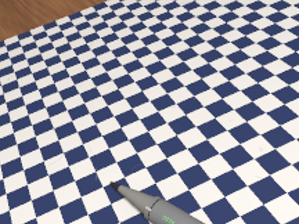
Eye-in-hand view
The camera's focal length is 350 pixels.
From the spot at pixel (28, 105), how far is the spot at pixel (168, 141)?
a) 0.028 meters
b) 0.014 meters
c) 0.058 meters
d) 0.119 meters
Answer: d) 0.119 meters
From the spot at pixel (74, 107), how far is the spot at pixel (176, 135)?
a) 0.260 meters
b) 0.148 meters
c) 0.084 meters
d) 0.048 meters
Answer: c) 0.084 meters
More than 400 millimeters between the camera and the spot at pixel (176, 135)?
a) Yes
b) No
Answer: b) No
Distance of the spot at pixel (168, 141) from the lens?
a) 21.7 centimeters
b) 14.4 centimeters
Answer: a) 21.7 centimeters
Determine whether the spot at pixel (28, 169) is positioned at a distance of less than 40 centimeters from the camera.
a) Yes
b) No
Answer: a) Yes
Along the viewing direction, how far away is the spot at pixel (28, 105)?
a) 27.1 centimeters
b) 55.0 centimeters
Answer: a) 27.1 centimeters
